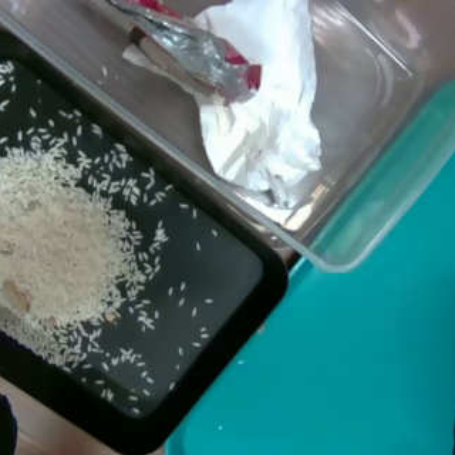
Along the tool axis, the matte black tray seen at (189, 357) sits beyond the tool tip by 8.9 inches.
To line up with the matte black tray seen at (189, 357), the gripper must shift left.
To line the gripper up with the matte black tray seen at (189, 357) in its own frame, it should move 1.5 inches left and 6.4 inches down.
